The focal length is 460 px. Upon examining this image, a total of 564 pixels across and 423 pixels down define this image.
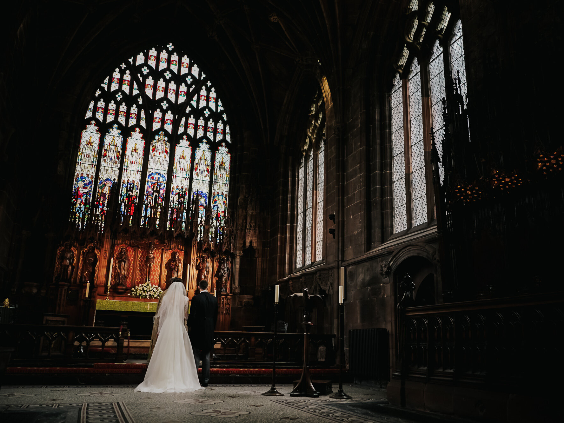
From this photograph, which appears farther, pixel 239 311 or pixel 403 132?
pixel 239 311

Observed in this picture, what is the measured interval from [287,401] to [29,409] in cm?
317

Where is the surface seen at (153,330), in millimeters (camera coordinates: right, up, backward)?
(-2313, -2143, -8241)

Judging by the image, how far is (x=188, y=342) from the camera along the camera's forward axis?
778cm

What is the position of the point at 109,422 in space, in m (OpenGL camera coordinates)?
(-1.67, -2.03, -4.43)

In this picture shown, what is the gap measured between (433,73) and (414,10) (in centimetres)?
211

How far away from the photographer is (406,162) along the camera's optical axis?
1138cm

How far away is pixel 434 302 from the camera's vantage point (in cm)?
952

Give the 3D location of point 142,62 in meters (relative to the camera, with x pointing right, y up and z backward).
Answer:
(-5.84, 6.22, -19.20)

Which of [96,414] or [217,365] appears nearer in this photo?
[96,414]

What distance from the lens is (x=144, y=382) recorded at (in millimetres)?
7357

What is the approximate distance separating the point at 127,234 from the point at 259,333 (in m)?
7.65

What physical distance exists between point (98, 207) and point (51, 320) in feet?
19.3

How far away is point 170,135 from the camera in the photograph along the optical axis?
18.8 meters

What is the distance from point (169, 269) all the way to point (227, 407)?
11519 millimetres

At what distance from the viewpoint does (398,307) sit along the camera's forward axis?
646 cm

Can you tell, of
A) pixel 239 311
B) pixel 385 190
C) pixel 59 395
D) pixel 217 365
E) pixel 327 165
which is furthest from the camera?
pixel 239 311

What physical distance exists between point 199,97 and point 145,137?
308 cm

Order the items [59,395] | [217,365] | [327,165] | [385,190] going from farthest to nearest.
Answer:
[327,165]
[385,190]
[217,365]
[59,395]

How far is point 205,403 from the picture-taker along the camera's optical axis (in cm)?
598

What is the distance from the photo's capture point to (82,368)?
27.7 ft

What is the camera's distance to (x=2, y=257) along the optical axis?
534 inches

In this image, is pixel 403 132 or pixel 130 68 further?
pixel 130 68
